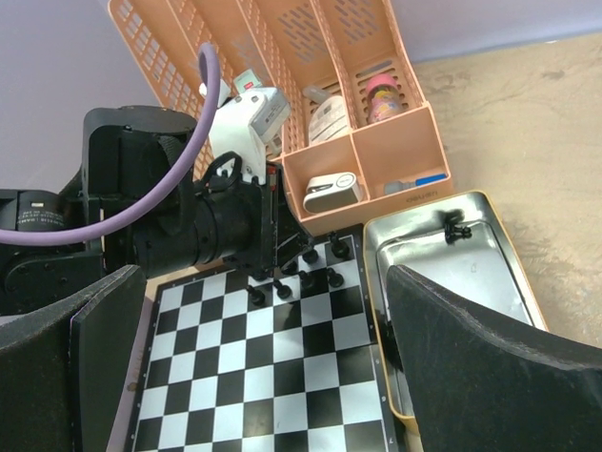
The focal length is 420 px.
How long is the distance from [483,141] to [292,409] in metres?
0.357

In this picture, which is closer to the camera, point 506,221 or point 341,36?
point 506,221

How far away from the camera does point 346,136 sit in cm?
45.0

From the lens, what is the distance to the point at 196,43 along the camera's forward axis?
54.2 centimetres

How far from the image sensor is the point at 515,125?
48.3cm

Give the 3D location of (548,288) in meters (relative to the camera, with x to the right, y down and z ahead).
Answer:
(0.206, 0.052, 0.360)

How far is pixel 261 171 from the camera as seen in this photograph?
0.328 meters

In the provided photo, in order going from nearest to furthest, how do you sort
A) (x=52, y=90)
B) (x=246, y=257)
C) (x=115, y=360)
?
1. (x=115, y=360)
2. (x=246, y=257)
3. (x=52, y=90)

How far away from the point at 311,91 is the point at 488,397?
24.54 inches

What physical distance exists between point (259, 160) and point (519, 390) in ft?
0.891

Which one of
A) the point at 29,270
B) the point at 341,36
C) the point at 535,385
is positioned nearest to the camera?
the point at 535,385

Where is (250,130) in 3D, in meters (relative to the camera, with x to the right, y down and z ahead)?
(-0.039, -0.073, 0.314)

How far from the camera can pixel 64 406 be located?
3.45 inches

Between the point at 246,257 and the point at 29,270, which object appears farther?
the point at 246,257

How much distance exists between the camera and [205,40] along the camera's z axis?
57.6cm

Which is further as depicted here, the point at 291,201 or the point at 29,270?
the point at 291,201

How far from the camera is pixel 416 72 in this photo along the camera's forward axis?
24.15 inches

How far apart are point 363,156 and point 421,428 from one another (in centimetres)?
37.4

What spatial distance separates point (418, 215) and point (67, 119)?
0.648m

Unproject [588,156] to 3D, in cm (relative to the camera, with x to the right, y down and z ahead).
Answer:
(27.8, -6.7, 42.3)

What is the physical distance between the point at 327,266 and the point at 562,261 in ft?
0.688

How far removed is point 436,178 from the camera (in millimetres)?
443

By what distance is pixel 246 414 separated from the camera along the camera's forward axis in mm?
375
